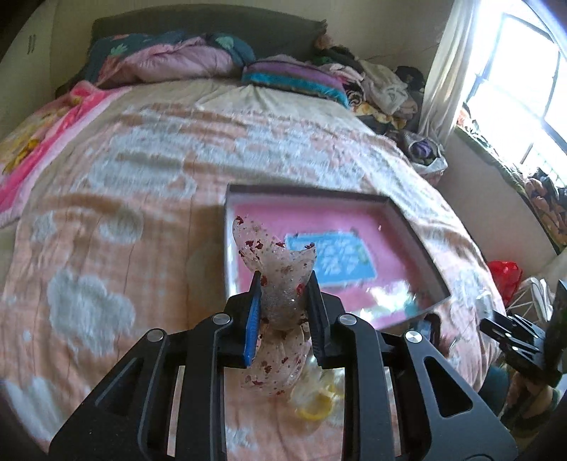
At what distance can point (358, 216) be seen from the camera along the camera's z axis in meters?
0.369

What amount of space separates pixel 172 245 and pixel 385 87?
5.873ft

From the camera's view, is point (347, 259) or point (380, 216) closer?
point (347, 259)

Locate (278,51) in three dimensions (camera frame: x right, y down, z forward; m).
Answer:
(-0.038, -1.481, 1.415)

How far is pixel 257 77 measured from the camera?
91.1 centimetres

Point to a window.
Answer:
(524,82)

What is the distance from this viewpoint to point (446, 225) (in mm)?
418

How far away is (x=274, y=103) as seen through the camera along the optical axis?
30.07 inches

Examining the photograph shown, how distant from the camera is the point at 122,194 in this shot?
276 millimetres

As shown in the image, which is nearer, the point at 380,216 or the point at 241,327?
the point at 241,327

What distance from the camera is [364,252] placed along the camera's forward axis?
0.308 meters

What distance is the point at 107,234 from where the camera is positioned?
0.225 m

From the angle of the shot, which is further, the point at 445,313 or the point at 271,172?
the point at 271,172

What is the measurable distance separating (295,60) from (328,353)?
5.044 feet

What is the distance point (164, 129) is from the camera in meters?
0.435

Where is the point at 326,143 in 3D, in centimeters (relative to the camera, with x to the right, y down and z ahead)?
(12.5, -23.7, 58.5)

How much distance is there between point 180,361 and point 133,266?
8.02 inches

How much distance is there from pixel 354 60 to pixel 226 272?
1988mm
